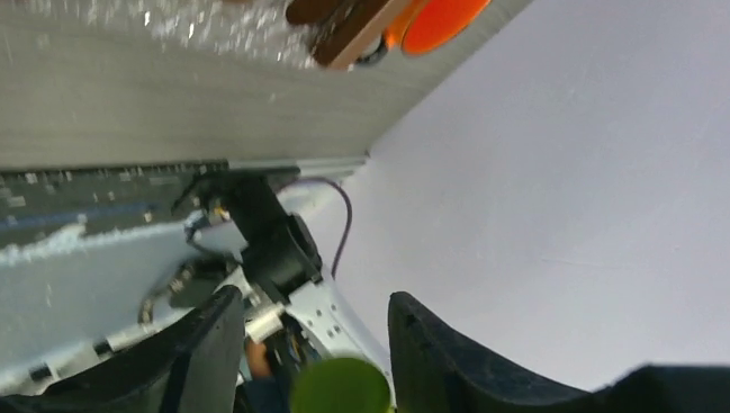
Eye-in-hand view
### Estimate the distance between the camera and the surface at (525, 256).
A) 2.488m
B) 0.766m
C) 0.425m
D) 1.381m
B)

### So how far away from us is the surface at (414, 172) in this picture?
A) 1.672m
B) 0.820m
B)

### depth from camera for the surface at (358, 293)
A) 0.411m
B) 0.895m
B)

### What's the distance to the surface at (696, 46) from the camera position?
A) 0.652m
B) 1.386m
A)

### Between the surface at (574, 141) and the surface at (276, 86), which is at greater depth?
A) the surface at (276, 86)
B) the surface at (574, 141)
B)

### If I'm looking through this camera, how far away is the surface at (458, 172)?
A) 0.351m
B) 0.527m
C) 0.791m
D) 0.234m
C)

